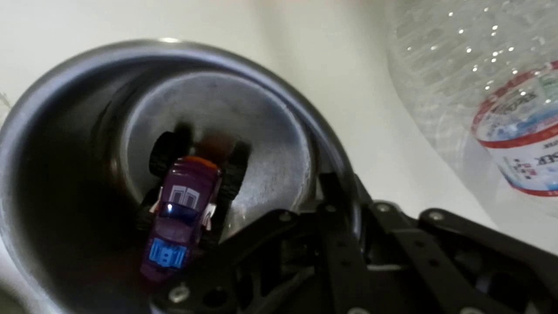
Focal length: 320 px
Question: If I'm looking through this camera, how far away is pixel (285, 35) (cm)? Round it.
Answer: 18

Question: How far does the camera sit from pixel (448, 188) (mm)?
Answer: 216

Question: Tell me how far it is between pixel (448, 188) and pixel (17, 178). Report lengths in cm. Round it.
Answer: 24

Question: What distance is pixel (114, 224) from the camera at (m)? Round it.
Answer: 0.18

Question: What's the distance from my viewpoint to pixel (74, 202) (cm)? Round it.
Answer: 16

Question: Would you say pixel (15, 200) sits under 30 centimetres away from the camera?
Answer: Yes

